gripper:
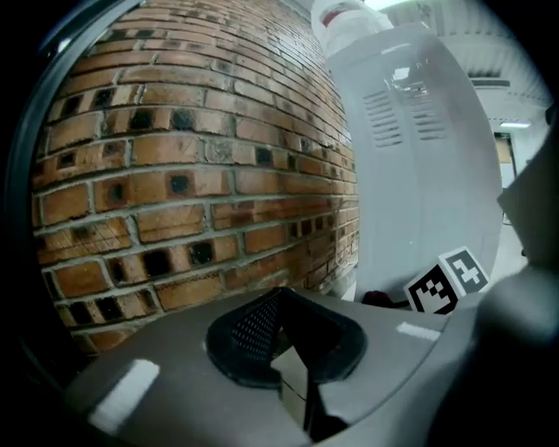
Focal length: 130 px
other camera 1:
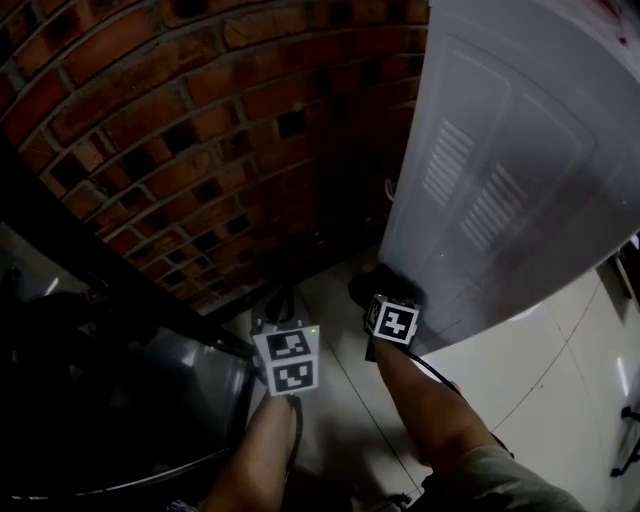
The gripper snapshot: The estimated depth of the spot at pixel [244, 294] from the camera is 10 inches.
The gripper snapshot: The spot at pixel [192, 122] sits 7 inches from the camera.
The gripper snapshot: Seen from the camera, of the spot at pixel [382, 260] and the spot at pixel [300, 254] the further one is the spot at pixel [300, 254].
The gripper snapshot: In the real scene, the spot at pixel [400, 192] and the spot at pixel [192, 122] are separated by 15 inches, point to point.
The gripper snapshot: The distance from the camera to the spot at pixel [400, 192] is 7 inches.
